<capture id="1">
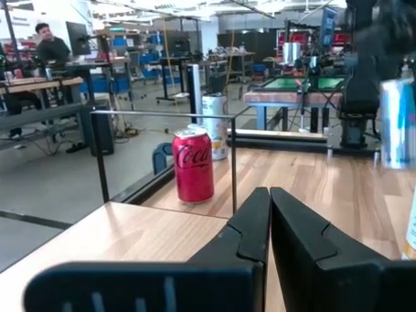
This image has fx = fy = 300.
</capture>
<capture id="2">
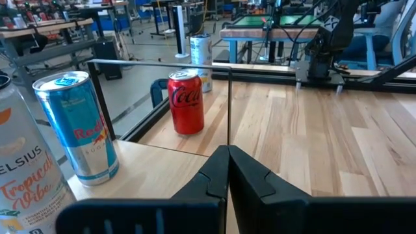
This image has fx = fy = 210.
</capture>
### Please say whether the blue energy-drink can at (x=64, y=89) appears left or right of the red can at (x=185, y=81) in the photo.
Left

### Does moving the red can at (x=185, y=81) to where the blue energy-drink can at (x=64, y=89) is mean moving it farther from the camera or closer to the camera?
Closer

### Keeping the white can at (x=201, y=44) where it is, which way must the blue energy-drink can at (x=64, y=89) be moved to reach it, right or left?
Right

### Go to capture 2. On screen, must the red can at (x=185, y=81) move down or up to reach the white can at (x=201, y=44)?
Up

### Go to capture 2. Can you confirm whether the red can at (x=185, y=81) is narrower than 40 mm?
No

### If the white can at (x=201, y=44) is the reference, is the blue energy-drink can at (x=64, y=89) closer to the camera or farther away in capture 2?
Closer

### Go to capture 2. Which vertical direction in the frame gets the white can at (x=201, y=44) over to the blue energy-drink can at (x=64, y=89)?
Down

